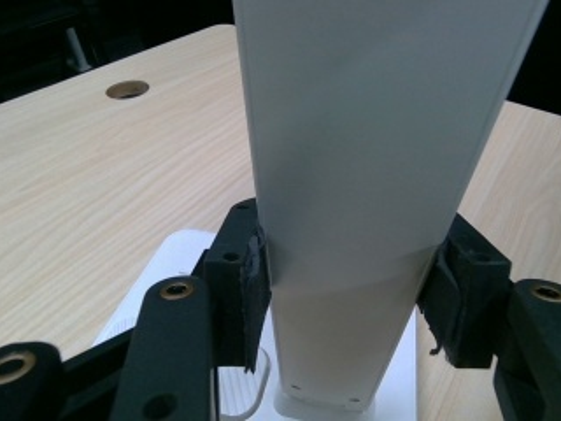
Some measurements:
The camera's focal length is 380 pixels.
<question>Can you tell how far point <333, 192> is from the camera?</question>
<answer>7.5 centimeters</answer>
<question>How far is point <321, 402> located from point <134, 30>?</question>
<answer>257.4 centimeters</answer>
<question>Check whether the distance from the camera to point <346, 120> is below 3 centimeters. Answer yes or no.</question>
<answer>No</answer>
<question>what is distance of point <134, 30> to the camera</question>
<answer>230.5 centimeters</answer>
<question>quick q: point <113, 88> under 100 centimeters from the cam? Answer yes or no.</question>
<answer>Yes</answer>
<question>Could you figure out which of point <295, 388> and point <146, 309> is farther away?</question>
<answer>Point <295, 388></answer>
